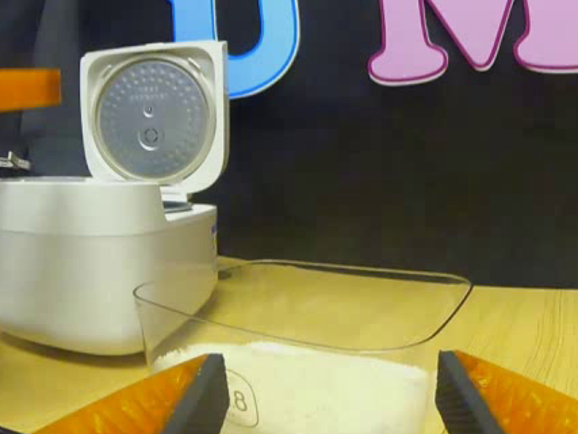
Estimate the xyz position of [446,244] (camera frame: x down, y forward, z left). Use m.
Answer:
(0.050, 0.611, -0.230)

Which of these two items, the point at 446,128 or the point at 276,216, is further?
the point at 276,216

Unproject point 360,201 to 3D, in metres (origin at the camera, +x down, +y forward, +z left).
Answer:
(-0.026, 0.658, -0.110)

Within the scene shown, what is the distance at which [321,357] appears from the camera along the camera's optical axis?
178 millimetres

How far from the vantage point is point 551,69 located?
0.448m

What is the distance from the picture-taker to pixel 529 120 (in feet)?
1.605

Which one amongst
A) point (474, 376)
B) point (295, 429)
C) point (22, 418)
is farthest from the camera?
point (22, 418)

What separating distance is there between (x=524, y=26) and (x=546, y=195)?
0.845 feet

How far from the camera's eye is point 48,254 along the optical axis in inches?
13.86

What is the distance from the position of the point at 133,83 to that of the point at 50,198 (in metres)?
0.305

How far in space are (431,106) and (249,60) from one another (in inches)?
12.12

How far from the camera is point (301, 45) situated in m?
0.620

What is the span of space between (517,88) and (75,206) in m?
0.530

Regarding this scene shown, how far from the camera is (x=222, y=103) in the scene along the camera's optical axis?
55.0cm

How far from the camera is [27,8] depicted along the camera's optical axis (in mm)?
875

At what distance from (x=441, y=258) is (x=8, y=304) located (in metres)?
0.573

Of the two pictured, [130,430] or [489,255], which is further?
[489,255]

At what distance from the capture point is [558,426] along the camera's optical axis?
0.086m

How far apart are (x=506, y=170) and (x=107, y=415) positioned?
561 mm

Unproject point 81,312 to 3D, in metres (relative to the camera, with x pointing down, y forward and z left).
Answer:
(0.105, 0.368, 0.194)

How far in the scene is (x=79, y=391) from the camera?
327mm

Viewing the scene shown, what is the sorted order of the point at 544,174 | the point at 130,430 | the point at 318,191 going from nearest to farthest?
the point at 130,430
the point at 544,174
the point at 318,191

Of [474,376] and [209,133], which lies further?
[209,133]
